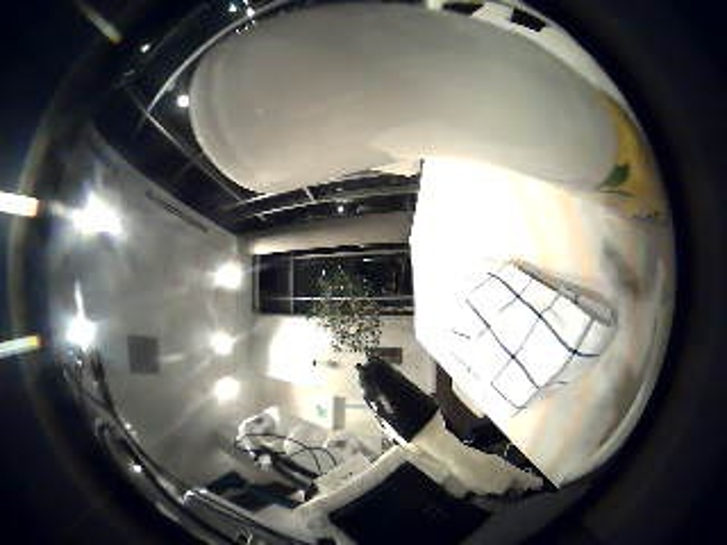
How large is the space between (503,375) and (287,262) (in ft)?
13.549

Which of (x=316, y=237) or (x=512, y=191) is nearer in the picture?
(x=512, y=191)

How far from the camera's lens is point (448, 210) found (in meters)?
0.535

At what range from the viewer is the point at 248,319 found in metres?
3.331

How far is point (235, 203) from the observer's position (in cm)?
256.2

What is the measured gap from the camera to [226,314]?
280.4 centimetres

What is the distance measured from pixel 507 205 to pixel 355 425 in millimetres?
3930

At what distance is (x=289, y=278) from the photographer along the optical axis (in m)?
3.711

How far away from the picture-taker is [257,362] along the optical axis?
311.5cm

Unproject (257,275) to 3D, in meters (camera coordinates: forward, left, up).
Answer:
(3.594, 2.360, -0.194)

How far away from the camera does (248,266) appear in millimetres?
3514

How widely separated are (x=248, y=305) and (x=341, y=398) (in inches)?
108.99

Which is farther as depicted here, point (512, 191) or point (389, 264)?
point (389, 264)

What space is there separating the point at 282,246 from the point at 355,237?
1.470m

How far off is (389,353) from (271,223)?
3526mm

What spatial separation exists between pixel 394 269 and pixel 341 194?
174.5 cm

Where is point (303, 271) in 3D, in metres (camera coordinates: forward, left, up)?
(3.719, 1.282, -0.087)

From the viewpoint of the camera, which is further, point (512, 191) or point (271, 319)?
point (271, 319)

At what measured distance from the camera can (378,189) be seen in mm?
2737

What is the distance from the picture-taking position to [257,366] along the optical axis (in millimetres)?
3082

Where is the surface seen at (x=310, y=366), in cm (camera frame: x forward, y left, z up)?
(303.6, 100.4, -195.2)
